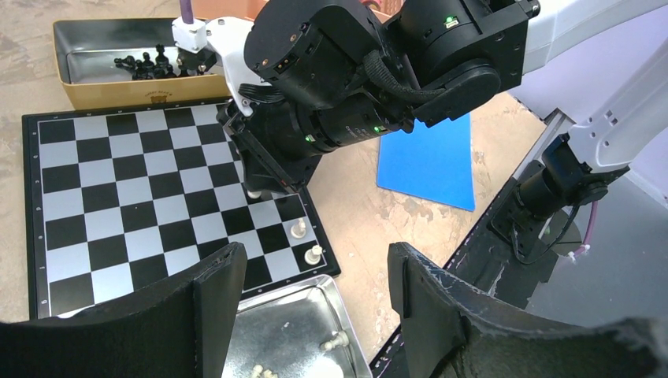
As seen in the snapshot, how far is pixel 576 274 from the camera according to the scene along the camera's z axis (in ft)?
1.641

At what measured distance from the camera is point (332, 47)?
0.635 feet

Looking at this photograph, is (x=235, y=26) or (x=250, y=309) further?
(x=250, y=309)

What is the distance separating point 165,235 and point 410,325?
0.313 m

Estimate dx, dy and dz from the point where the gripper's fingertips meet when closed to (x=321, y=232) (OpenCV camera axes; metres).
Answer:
(-0.014, 0.023, 0.259)

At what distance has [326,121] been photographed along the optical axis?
25.3 cm

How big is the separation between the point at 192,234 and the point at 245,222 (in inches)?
2.23

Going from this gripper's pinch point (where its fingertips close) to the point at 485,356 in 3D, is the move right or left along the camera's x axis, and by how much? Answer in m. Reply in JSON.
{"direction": "right", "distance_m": 0.034}

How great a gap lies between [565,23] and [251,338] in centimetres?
36.1

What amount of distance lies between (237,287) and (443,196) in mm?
426

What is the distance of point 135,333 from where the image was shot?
0.066 m

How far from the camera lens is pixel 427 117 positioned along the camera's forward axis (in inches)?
8.83

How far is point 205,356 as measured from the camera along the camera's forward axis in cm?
10.1

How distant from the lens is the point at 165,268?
0.336 meters

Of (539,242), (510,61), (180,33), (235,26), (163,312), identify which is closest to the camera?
(163,312)

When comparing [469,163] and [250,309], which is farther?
[469,163]

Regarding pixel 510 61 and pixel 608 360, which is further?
pixel 510 61

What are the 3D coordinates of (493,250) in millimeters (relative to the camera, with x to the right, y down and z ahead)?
(221, 84, 483)

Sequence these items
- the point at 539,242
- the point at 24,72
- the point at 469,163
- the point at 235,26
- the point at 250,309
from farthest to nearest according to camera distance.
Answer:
the point at 469,163
the point at 539,242
the point at 24,72
the point at 250,309
the point at 235,26

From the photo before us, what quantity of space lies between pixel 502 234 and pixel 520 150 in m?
0.212

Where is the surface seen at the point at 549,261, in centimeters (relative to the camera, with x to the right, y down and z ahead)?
(31.2, 10.2, 49.7)

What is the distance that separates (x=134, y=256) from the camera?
33.4cm

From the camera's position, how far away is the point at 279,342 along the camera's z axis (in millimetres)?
345

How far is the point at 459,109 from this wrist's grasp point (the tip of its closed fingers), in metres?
0.136

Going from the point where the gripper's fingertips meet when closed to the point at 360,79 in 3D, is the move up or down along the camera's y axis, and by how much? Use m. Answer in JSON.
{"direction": "up", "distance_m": 0.096}

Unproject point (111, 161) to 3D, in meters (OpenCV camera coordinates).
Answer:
(-0.254, -0.035, 0.374)

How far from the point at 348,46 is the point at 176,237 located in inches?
10.72
